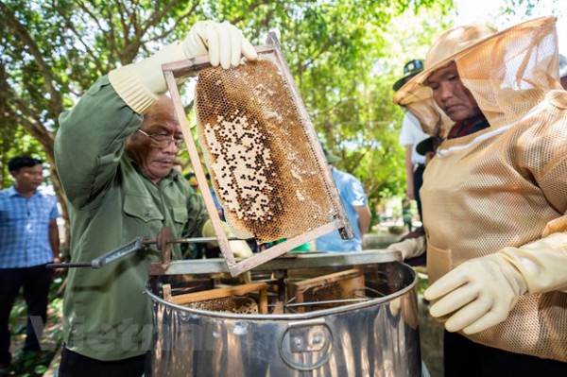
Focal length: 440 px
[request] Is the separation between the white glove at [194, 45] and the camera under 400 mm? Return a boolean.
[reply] False
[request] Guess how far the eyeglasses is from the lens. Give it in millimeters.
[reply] 1154 mm
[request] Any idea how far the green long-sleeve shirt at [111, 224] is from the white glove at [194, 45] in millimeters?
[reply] 461 mm
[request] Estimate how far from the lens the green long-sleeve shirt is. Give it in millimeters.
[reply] 1046 mm
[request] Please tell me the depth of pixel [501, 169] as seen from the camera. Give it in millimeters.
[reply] 936 mm
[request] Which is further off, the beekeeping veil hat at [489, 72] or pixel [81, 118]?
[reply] The beekeeping veil hat at [489, 72]
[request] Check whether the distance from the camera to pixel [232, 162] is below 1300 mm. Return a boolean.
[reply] True
